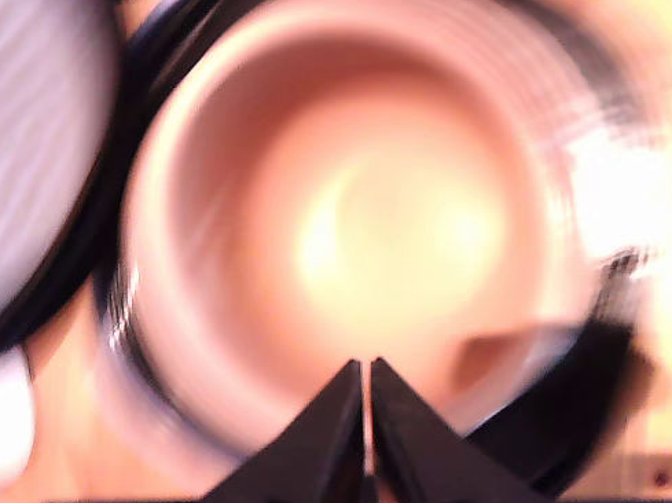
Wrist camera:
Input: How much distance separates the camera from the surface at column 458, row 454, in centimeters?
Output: approx. 9.1 cm
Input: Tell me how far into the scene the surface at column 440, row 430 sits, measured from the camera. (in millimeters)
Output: approx. 98 mm
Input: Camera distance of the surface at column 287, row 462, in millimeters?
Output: approx. 90 mm
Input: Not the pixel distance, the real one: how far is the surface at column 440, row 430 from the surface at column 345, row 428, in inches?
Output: approx. 0.6 in
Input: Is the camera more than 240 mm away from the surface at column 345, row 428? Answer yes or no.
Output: no
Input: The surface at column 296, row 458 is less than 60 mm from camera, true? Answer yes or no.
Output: no
